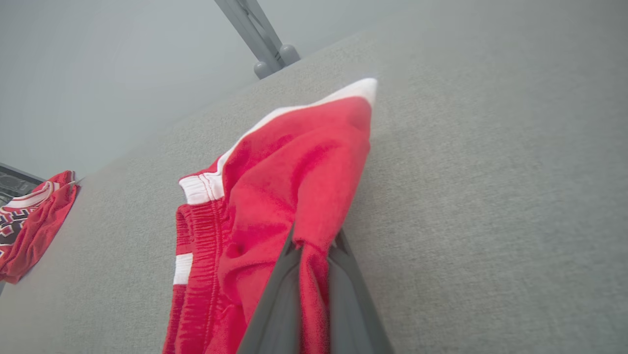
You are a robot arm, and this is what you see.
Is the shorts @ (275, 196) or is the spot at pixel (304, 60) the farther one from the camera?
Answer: the spot at pixel (304, 60)
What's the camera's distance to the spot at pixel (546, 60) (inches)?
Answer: 7in
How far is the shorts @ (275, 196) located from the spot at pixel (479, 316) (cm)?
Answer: 12cm
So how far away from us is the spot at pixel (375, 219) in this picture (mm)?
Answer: 165mm
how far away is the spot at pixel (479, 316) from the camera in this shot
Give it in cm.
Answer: 12cm
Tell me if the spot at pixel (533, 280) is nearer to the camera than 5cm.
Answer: nope
